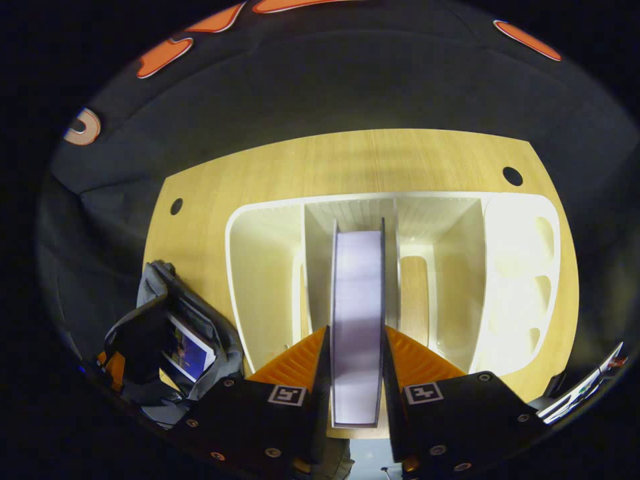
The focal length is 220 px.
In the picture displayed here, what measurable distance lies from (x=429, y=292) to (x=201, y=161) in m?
0.684

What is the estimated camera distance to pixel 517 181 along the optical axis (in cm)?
31.4

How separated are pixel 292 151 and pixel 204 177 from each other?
0.280 metres

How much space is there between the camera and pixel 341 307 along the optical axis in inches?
5.36

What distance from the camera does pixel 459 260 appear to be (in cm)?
22.0

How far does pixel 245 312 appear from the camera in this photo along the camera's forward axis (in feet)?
0.737

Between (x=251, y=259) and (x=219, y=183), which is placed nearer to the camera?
(x=251, y=259)

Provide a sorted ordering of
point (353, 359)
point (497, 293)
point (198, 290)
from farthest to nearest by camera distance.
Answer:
point (198, 290), point (497, 293), point (353, 359)

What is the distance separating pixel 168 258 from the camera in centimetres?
49.4

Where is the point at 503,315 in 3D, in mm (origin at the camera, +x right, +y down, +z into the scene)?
(177, 86, 141)

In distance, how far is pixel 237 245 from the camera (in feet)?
0.744

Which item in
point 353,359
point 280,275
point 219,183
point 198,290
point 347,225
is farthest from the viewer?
point 219,183

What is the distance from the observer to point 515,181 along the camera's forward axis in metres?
0.315

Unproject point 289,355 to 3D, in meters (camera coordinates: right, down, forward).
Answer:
(-0.020, 0.075, 0.107)

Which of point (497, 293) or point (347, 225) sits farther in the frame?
point (347, 225)

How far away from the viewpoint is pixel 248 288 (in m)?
0.240

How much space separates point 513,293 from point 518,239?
2.56 inches

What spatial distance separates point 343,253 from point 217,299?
0.384 meters

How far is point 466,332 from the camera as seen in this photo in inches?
6.96

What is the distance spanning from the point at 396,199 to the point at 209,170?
1.865ft

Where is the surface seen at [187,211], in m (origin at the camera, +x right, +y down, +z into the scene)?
(-0.381, -0.094, 0.518)

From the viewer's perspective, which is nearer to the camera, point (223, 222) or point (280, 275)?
point (280, 275)

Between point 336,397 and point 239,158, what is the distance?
599mm
